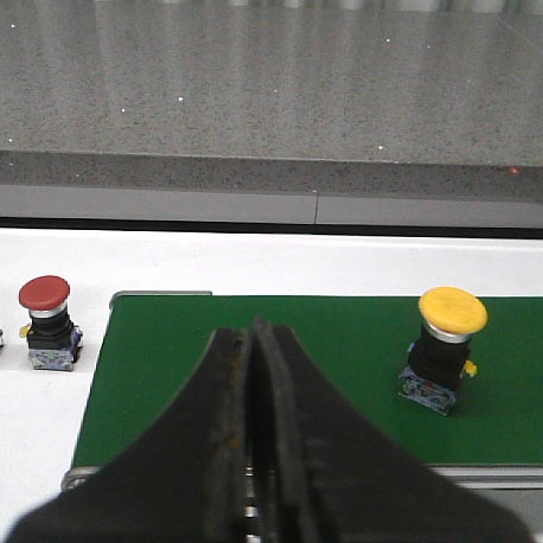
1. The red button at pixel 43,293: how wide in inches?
About 1.4 inches.
